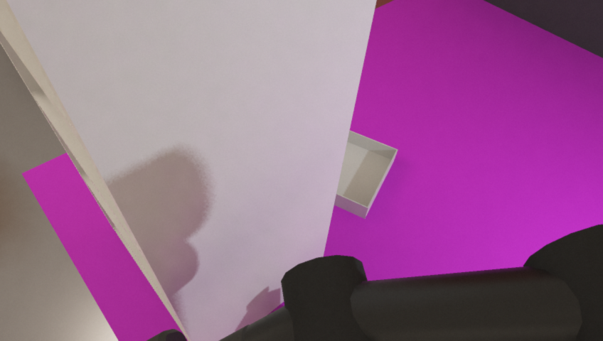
Q: Find the difference in distance from the camera, the spot at pixel x=557, y=115 versus the spot at pixel x=484, y=322.
[A] 496 millimeters
[B] 788 millimeters
A: [B]
Q: For the spot at pixel x=597, y=72 and the spot at pixel x=43, y=136, whose distance to the camera is larger?
[A] the spot at pixel x=43, y=136
[B] the spot at pixel x=597, y=72
A: [A]
Q: Can you tell how far the spot at pixel x=397, y=68 is from the camera?
[A] 604 millimeters
[B] 1155 millimeters
A: [B]
Q: I'm trying to tell which is farther from the camera, the spot at pixel x=255, y=301 or the spot at pixel x=391, y=123.
[A] the spot at pixel x=255, y=301
[B] the spot at pixel x=391, y=123
A: [B]
